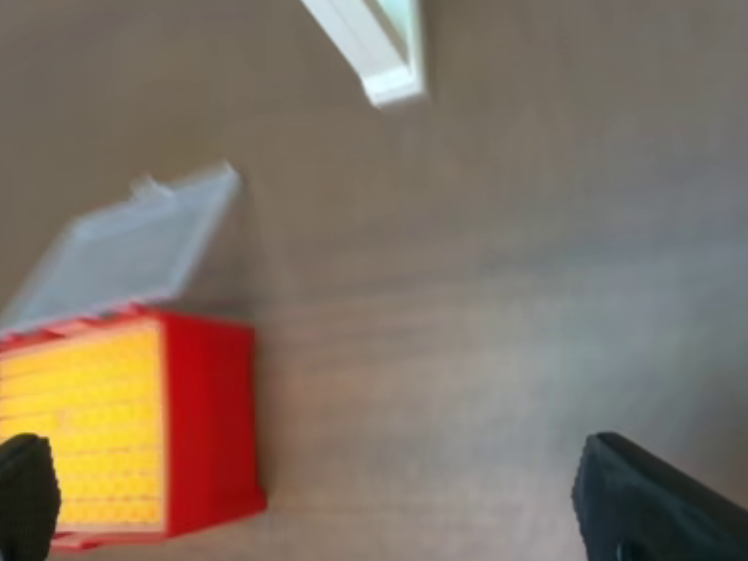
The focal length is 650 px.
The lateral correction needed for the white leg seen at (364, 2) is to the right.
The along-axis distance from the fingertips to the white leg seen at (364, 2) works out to 18 cm.
